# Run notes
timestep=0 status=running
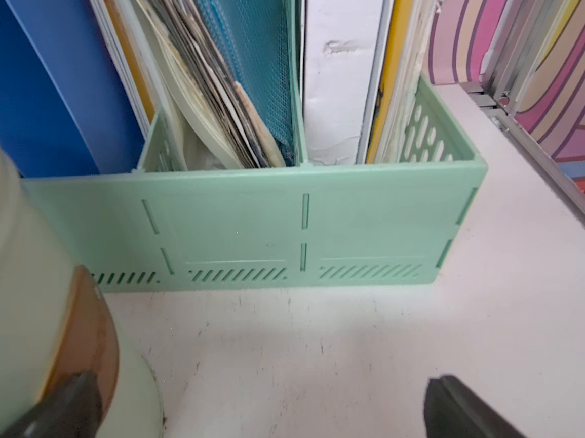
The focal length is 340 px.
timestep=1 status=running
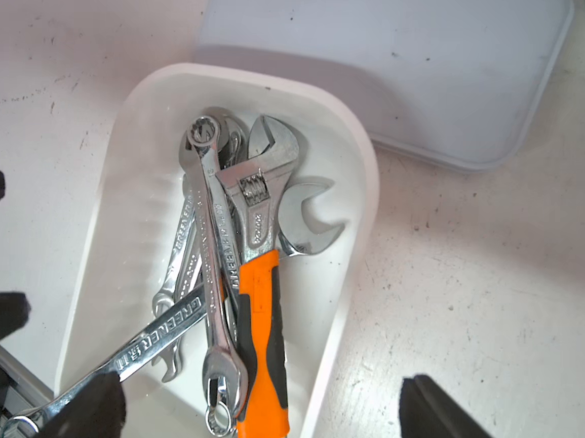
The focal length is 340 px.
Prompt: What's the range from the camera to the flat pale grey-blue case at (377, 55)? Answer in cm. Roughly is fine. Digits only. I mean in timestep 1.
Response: 19

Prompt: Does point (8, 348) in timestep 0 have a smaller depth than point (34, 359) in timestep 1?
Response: Yes.

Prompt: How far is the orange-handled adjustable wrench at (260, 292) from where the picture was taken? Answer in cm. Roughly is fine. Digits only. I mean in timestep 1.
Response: 20

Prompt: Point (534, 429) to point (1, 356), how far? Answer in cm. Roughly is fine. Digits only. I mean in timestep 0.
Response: 22

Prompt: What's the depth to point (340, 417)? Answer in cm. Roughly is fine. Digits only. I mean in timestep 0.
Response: 18

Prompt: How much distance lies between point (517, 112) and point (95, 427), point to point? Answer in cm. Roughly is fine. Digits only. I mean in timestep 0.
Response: 44

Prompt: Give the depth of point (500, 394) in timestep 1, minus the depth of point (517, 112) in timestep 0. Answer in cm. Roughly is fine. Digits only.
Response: -18

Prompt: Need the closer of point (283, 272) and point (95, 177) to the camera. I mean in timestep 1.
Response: point (283, 272)

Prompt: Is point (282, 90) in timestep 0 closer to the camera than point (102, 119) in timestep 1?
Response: Yes.

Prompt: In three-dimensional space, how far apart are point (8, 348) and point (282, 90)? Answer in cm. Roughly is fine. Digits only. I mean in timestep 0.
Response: 18

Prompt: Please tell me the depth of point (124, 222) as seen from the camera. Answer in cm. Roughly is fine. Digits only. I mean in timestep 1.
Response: 24

